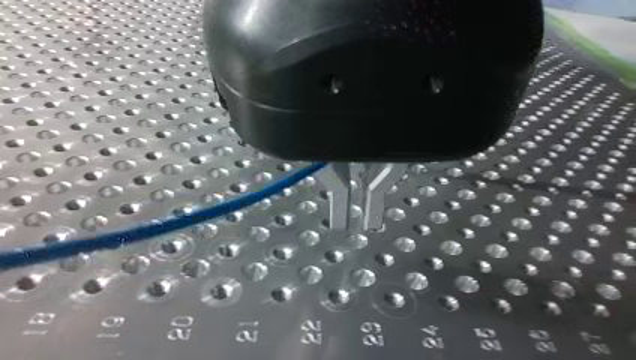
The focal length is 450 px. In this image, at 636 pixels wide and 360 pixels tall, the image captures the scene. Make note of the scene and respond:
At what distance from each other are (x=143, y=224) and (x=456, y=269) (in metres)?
0.12

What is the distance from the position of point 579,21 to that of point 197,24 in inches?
21.29

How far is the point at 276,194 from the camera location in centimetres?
20.2

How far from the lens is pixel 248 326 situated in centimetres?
14.3

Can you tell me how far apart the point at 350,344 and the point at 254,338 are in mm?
30

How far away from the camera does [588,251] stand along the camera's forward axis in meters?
0.20

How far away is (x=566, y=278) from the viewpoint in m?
0.18

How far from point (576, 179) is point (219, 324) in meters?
0.21

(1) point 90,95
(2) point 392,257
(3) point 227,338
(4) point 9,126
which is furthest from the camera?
(1) point 90,95

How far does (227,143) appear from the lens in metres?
0.23

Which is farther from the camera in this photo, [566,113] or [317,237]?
[566,113]

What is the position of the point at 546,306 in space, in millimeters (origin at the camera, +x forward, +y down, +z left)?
(170, 42, -83)

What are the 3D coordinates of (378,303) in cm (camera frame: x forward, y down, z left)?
(15.9, 3.8, -1.9)

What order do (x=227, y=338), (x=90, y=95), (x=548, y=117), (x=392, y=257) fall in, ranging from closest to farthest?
1. (x=227, y=338)
2. (x=392, y=257)
3. (x=90, y=95)
4. (x=548, y=117)

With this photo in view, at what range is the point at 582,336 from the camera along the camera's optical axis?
0.528 ft

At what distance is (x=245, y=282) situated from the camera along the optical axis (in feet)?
0.52

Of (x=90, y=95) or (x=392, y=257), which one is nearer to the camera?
(x=392, y=257)

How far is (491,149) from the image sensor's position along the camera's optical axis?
0.877 ft

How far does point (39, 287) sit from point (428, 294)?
5.10 inches

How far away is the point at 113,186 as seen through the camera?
0.19 meters

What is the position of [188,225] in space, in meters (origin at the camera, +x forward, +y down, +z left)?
(0.176, 0.012, 0.052)

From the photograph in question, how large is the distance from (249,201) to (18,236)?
8.3 centimetres

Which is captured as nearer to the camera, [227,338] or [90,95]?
[227,338]
